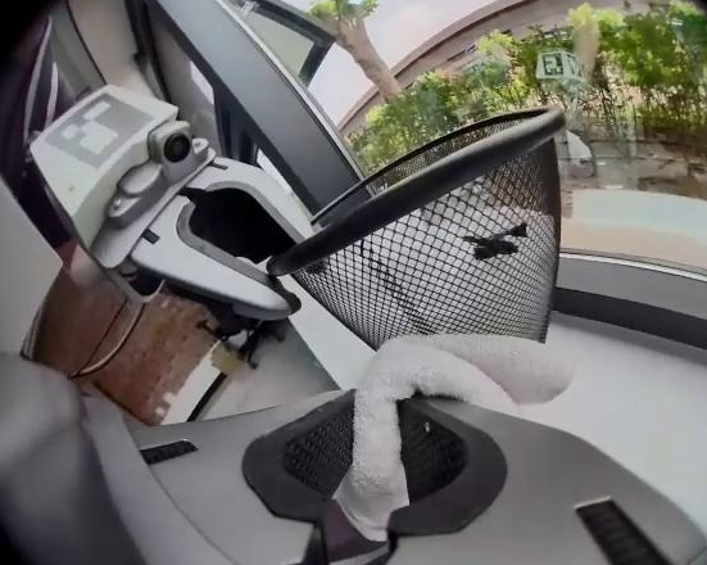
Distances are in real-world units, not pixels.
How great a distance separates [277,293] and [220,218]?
8.2 cm

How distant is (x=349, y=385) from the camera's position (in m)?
0.333

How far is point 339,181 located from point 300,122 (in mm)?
149

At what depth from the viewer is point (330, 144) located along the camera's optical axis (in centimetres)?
37.0

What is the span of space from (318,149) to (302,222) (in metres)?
0.329

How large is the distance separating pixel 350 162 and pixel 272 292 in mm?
400

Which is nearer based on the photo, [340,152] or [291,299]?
[291,299]

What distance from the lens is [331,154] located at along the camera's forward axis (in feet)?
1.235

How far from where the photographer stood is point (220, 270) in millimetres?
94

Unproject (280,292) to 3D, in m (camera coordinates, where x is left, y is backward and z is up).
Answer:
(0.042, -0.108, -0.005)

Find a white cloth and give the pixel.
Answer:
(445,370)

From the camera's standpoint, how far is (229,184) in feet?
0.383

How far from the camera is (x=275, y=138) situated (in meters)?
0.323

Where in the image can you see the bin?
[458, 254]

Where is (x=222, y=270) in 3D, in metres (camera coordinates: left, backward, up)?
(0.070, -0.095, 0.007)

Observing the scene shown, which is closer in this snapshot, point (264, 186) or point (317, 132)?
point (264, 186)

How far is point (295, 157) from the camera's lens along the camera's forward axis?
349 millimetres

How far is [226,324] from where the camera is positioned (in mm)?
1292
